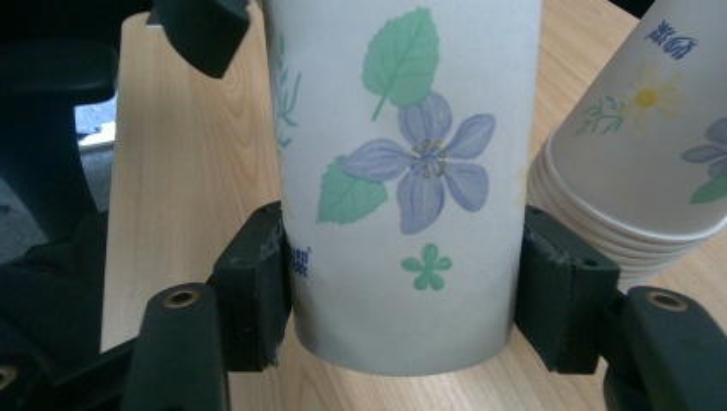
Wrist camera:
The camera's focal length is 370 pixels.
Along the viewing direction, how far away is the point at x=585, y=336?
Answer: ~7.2 centimetres.
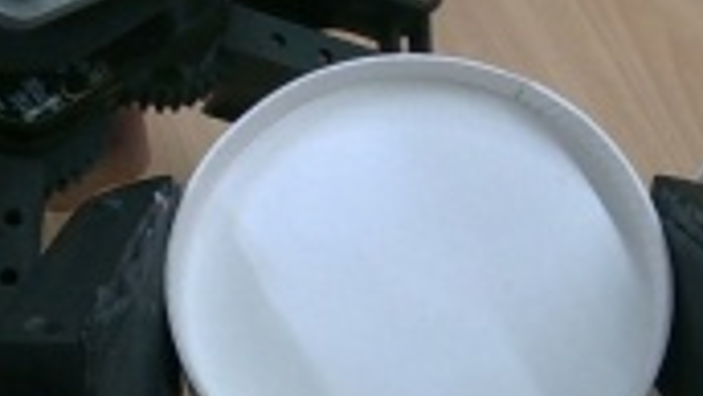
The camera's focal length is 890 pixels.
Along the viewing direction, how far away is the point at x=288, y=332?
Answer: ~8.8 centimetres.
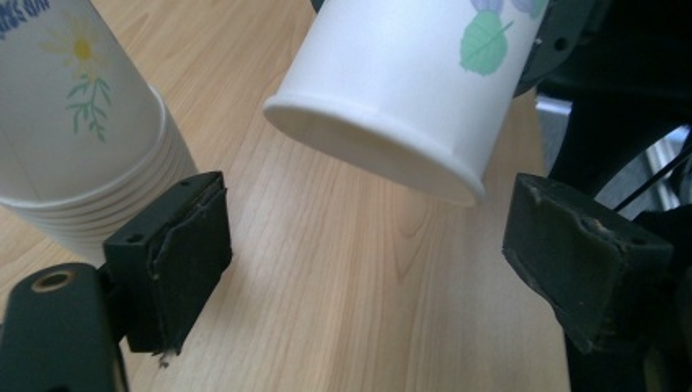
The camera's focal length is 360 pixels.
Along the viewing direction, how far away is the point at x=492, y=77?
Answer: ~8.0 centimetres.
